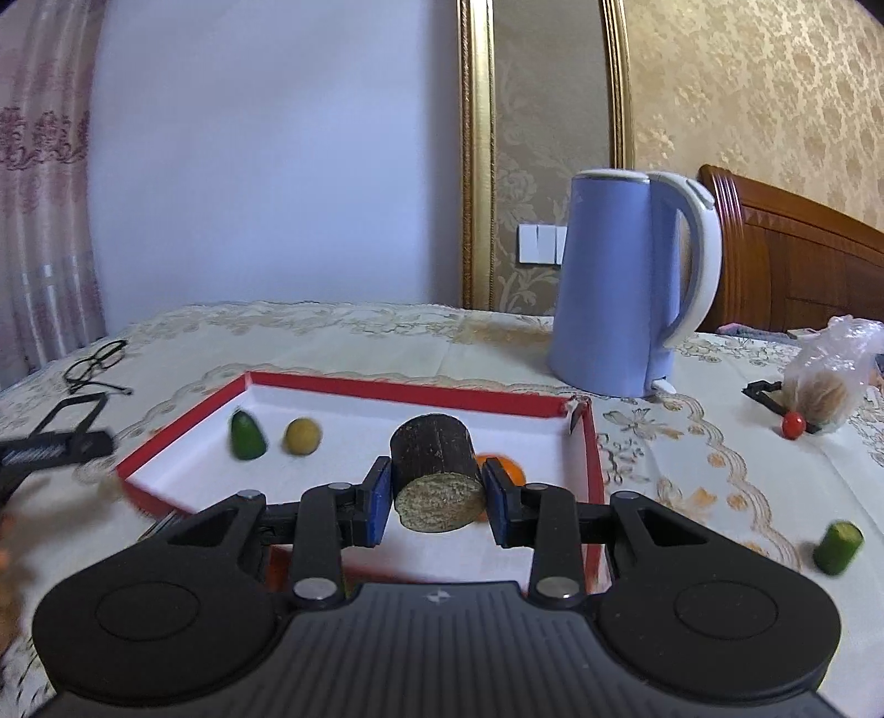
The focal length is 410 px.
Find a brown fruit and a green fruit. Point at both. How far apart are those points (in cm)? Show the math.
Brown fruit: pixel (303, 437), depth ~ 30.2 cm
Green fruit: pixel (246, 437), depth ~ 29.7 cm
Gap in the image plane ~ 4.7 cm
Depth gap = 30.2 - 29.7 = 0.5 cm
Total distance = sqrt(gap in the image plane**2 + depth gap**2) = sqrt(4.7**2 + 0.5**2) = 4.7 cm
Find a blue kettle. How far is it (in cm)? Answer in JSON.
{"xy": [619, 288], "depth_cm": 37.1}
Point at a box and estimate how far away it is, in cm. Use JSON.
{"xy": [398, 391], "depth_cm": 35.7}
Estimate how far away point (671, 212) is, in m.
0.334
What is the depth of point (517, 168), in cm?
84.4
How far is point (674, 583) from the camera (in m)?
0.051
